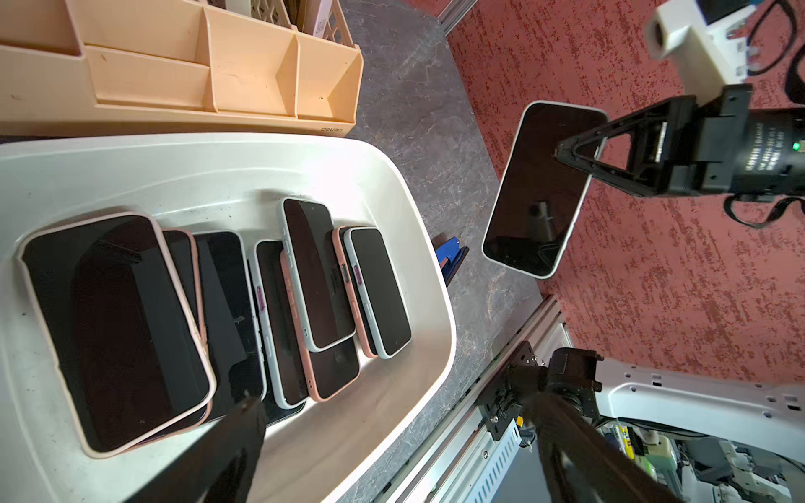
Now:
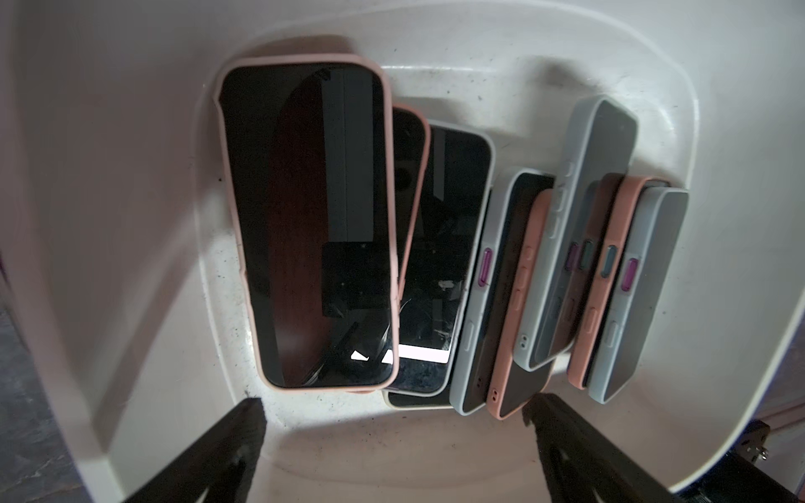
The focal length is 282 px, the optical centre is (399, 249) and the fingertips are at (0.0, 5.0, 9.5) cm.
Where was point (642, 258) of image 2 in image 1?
[357, 264]
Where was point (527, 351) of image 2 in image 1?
[310, 336]
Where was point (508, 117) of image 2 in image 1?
[253, 221]
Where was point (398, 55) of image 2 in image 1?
[163, 207]
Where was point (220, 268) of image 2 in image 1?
[29, 383]
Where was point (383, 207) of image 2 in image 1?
[170, 282]
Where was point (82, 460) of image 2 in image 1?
out of view
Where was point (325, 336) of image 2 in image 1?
[145, 384]
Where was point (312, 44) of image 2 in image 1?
[96, 213]
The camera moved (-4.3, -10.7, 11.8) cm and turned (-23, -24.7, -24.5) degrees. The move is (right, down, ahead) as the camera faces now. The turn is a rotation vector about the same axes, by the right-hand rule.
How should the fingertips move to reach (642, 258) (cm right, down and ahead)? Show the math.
Same point in image 1: (357, 264)
Lens distortion: small
With the camera's turn undone = (357, 264) rotated by (23, 24.7, 24.5) degrees = (504, 154)
Shift in x = 504 - 642 = -138 px
Pixels from centre = 504 - 399 = 105 px
Depth = (focal length * move right - pixels from centre * move ahead) / shift = (282 * (-4.3) - 105 * 11.8) / (-138) = (-1212.6 - 1239) / (-138) = -2451.6 / (-138) = 17.8 cm
Right of the camera = (x - centre x) * depth / focal length = (642 - 399) * 17.8 / 282 = 15.3 cm
Down from the camera = (y - centre y) * depth / focal length = (258 - 249) * 17.8 / 282 = 0.6 cm
Offset = (right, down, depth) - fingertips = (15.3, 0.6, 17.8) - (0.0, 5.0, 9.5) = (15.3, -4.4, 8.3) cm
Is that point where the fingertips would close? no
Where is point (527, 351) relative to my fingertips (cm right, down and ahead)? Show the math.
Same point in image 1: (310, 336)
Lens distortion: small
With the camera's turn undone = (310, 336) rotated by (23, 24.7, 24.5) degrees = (431, 204)
Shift in y = 204 - 351 = -147 px
Pixels from centre = 204 - 249 = -45 px
Depth = (focal length * move down - pixels from centre * move ahead) / shift = (282 * (-10.7) - (-45) * 11.8) / (-147) = (-3017.4 - (-531)) / (-147) = -2486.4 / (-147) = 16.9 cm
Right of the camera: about 7.7 cm
Down from the camera: about 5.7 cm
Offset = (right, down, depth) - fingertips = (7.7, 5.7, 16.9) - (0.0, 5.0, 9.5) = (7.7, 0.7, 7.4) cm
Is that point where the fingertips would close? no
